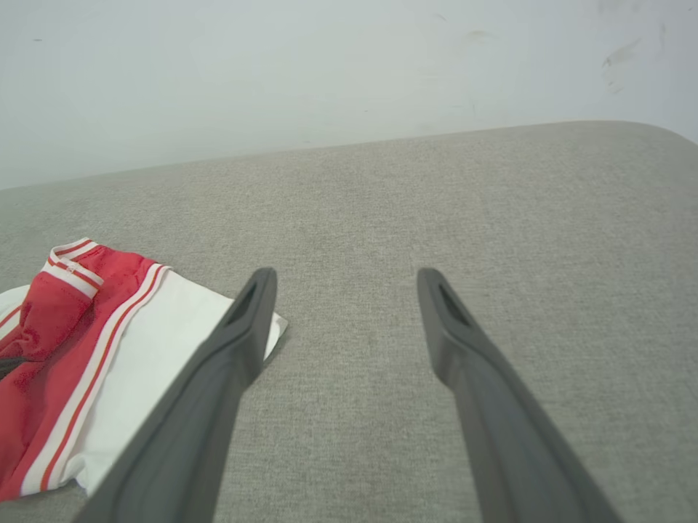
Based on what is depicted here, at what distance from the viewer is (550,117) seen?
0.550 meters

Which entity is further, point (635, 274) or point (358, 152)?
point (358, 152)

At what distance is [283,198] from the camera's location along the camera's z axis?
339mm

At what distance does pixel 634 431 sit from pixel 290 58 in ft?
1.835

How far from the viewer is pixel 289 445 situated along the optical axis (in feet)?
0.601

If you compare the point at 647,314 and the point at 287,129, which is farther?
the point at 287,129

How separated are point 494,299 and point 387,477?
0.124m

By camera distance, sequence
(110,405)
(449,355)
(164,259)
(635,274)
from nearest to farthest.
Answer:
(449,355) → (110,405) → (635,274) → (164,259)

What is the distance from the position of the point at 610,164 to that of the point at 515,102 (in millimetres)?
262

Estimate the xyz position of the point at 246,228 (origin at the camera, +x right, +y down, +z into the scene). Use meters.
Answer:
(-0.090, -0.029, 0.311)

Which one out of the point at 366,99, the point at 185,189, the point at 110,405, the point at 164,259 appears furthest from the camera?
the point at 366,99

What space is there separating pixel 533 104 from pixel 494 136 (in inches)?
8.14

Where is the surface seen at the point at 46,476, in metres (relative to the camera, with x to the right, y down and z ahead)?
(-0.157, 0.112, 0.173)

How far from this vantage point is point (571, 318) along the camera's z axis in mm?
214

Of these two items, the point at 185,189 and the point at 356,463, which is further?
the point at 185,189

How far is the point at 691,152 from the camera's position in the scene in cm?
34.3

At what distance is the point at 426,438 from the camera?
17.8 centimetres

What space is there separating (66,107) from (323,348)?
0.658m

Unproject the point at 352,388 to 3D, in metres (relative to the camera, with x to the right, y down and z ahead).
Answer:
(0.002, 0.071, 0.198)

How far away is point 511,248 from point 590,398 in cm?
11.1

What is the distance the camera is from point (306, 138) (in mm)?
592

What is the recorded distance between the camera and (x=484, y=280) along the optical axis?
0.790 ft

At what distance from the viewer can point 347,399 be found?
19.5 centimetres
